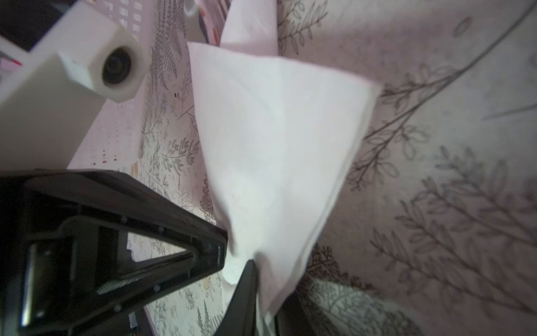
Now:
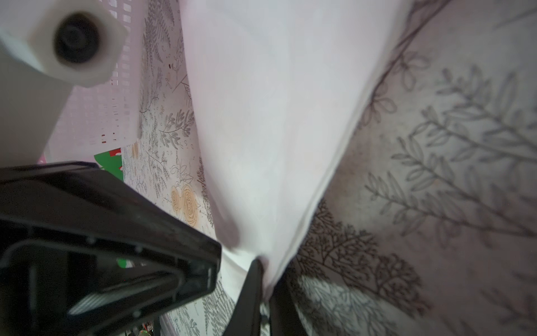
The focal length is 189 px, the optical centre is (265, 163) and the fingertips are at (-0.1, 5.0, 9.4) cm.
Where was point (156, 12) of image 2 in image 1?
[164, 43]
